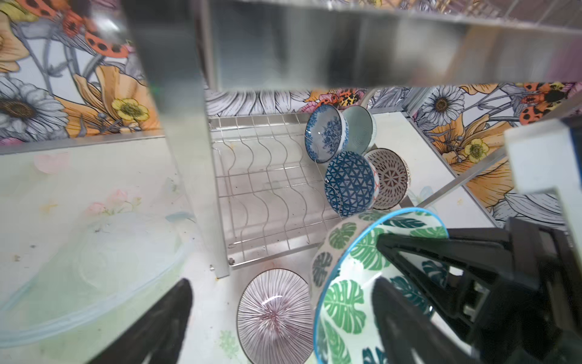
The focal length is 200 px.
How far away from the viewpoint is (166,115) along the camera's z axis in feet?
0.273

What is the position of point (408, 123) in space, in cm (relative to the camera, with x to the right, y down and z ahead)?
(41.4, -16.2, 67.4)

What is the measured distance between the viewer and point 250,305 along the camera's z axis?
0.994ft

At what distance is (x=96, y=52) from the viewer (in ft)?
1.118

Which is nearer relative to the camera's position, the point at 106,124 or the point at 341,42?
the point at 341,42

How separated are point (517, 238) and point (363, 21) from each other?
16.4 centimetres

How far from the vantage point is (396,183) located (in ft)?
1.240

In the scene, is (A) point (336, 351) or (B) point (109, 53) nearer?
(A) point (336, 351)

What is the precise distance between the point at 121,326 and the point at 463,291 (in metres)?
0.399

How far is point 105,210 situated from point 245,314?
29.8cm

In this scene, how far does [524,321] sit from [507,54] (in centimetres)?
14.3

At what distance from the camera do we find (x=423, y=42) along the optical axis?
8.8 centimetres

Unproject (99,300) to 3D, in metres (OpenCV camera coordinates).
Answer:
(-0.267, 0.169, 0.295)

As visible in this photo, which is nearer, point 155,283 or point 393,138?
point 155,283

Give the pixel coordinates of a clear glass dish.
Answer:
(94, 267)

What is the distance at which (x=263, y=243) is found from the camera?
0.382 meters

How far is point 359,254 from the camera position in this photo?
0.179m

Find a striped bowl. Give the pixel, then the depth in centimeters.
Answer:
(273, 315), 31.8 centimeters

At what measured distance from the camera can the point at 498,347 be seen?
0.123 m
